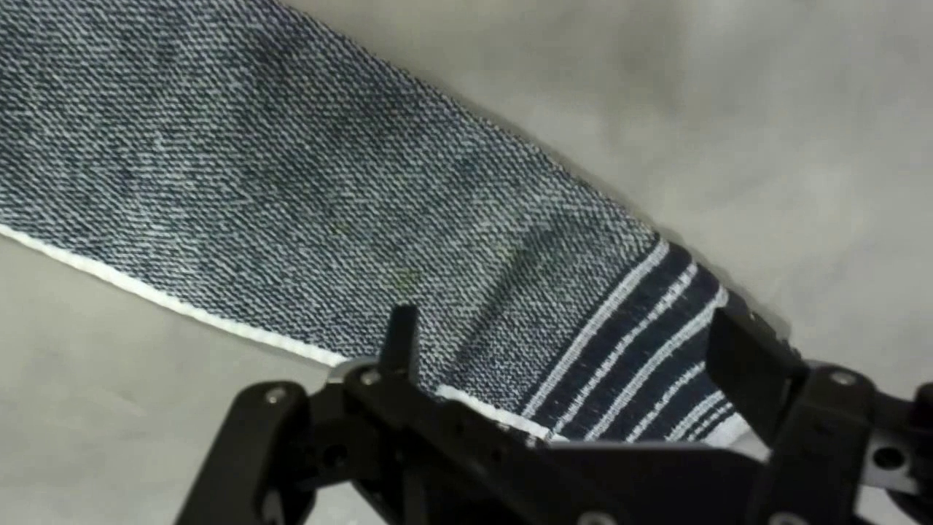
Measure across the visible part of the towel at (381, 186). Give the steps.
True size ≈ 15.2 cm
Edges: (317, 360), (421, 81)
Size in the image = √((421 − 317)² + (360 − 81)²) = 298 px
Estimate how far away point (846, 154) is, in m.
0.264
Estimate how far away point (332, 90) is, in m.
0.238
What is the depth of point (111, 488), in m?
0.306
